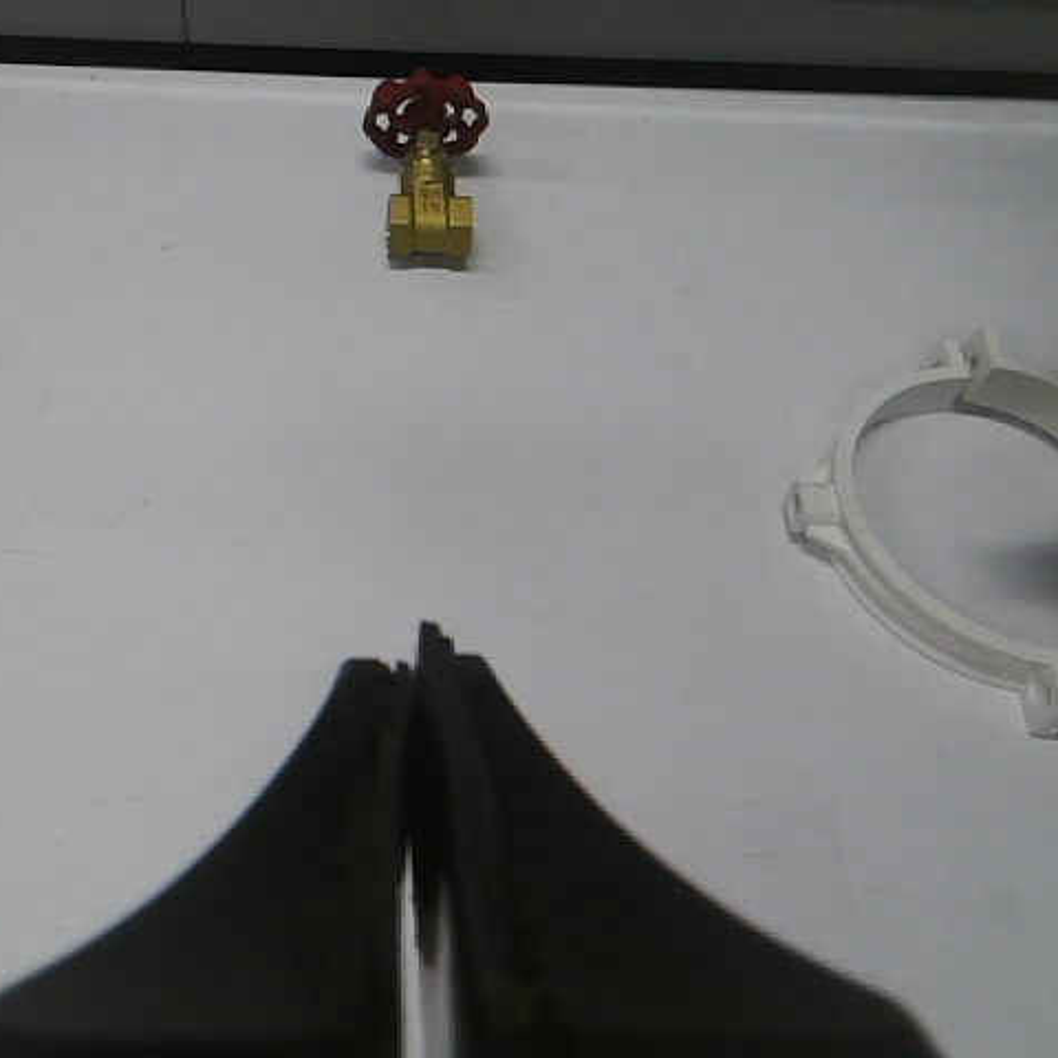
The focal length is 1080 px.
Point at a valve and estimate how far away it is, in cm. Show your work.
Position in the image: (424, 120)
Edges: (421, 251), (428, 72)
Apparent span = sqrt((428 - 421)^2 + (251 - 72)^2) = 179 px
Real span: about 7.3 cm
Distance from the camera = focal length * real span / apparent span = 1080 * 7.3 / 179 = 44.0 cm
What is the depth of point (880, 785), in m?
0.329
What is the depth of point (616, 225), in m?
0.469
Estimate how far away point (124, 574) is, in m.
0.355
